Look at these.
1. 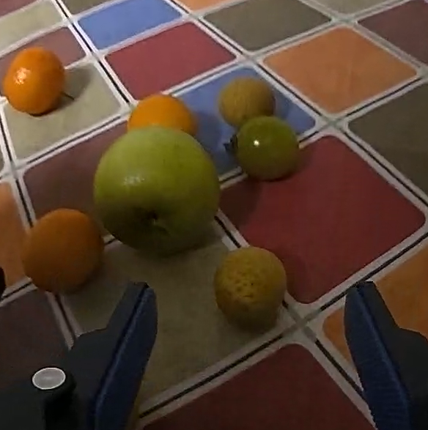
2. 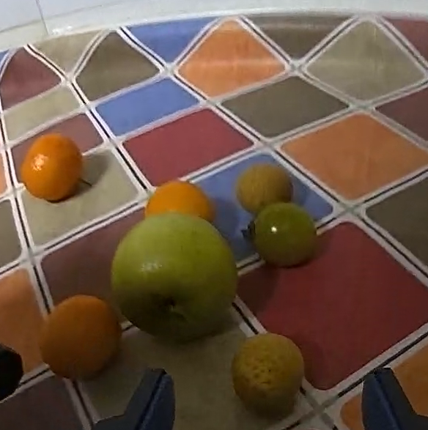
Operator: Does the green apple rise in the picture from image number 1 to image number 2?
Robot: No
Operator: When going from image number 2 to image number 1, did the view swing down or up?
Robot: Down
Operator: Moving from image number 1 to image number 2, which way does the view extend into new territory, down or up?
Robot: Up
